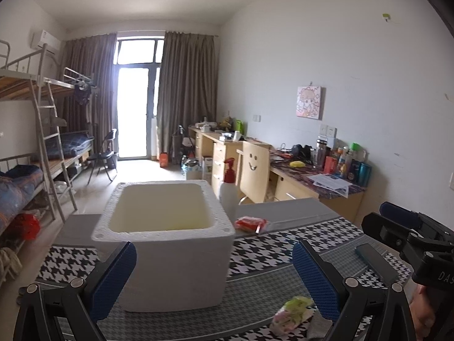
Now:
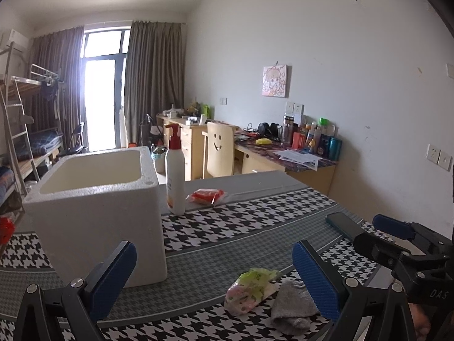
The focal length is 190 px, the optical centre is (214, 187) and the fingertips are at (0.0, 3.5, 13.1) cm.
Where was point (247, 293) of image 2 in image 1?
[290, 317]
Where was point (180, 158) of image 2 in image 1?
[235, 192]
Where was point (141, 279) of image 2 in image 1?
[199, 304]
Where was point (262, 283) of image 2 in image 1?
[302, 309]
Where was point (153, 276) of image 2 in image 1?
[208, 301]
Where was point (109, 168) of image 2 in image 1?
[172, 201]
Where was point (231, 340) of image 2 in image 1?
out of view
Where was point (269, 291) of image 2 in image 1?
[306, 315]
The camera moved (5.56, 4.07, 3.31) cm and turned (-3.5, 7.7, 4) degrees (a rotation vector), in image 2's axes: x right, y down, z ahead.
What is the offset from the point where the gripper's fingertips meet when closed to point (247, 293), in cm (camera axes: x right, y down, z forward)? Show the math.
Same point in image 1: (290, 317)
Lens distortion: too large to triangulate
Depth by eye ≈ 21.8 cm
Right of the camera ≈ 4.4 cm
Down from the camera ≈ 13.9 cm
From the fingertips = (right, down, depth) - fingertips = (4.4, 13.9, 21.8) - (0.0, 3.5, 13.1) = (4.4, 10.4, 8.7) cm
Between the fingers? no
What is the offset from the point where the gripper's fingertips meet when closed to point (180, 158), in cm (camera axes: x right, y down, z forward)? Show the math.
Same point in image 1: (235, 192)
Lens distortion: small
Corrected for the turn = (235, 192) rotated by (3.5, -7.7, -4) degrees = (209, 180)
Parallax in x = 209 - 180 = 29 px
Pixels from centre = 209 - 214 = -5 px
Depth = (focal length * move right - pixels from centre * move ahead) / parallax = (190 * 5.56 - (-5) * 3.31) / 29 = (1056.4 - (-16.55)) / 29 = 1072.95 / 29 = 37.0 cm
Right of the camera = (x - centre x) * depth / focal length = (180 - 214) * 37.0 / 190 = -6.6 cm
Down from the camera = (y - centre y) * depth / focal length = (158 - 187) * 37.0 / 190 = -5.6 cm
From the fingertips = (right, down, depth) - fingertips = (-6.6, -5.6, 37.0) - (0.0, 3.5, 13.1) = (-6.6, -9.1, 23.9) cm
Between the fingers? no
